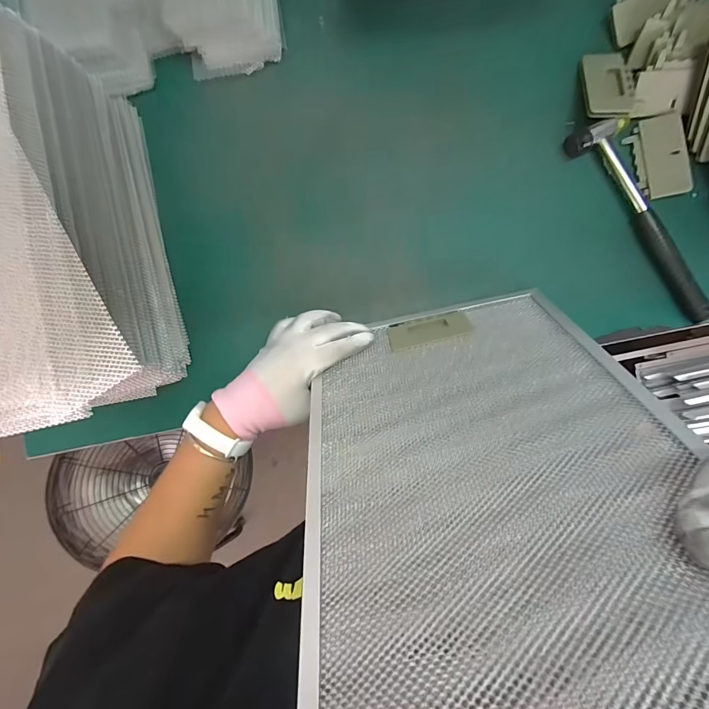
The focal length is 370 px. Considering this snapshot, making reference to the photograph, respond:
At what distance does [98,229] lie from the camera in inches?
14.60

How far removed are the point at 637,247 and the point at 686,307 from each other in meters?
0.080

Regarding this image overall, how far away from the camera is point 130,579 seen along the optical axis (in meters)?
0.321

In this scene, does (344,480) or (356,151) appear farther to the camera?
(356,151)

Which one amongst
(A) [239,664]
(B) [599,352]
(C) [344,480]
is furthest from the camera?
(B) [599,352]

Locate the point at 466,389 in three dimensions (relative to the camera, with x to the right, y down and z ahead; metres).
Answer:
(0.096, 0.030, 0.321)

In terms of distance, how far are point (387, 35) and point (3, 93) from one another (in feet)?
1.215

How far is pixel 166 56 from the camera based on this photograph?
0.455 m

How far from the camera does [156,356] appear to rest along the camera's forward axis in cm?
41.3

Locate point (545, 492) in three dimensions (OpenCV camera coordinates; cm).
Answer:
(11.9, 8.6, 23.3)

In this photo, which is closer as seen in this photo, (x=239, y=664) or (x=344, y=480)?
(x=239, y=664)

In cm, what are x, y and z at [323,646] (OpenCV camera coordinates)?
(-1.7, 15.8, 20.3)

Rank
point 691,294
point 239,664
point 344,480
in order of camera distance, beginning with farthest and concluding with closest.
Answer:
point 691,294, point 344,480, point 239,664

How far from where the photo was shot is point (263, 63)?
443mm

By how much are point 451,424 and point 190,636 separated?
22.3 cm

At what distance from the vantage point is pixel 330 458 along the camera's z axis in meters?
0.301

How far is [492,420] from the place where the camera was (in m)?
0.288

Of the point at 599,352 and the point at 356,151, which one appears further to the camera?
the point at 356,151

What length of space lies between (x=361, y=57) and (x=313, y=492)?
1.517 ft

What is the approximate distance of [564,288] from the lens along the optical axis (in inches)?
16.82

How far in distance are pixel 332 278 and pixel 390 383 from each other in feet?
0.576

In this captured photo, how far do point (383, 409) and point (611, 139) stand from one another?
0.380 meters

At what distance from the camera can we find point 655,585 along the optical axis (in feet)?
0.609
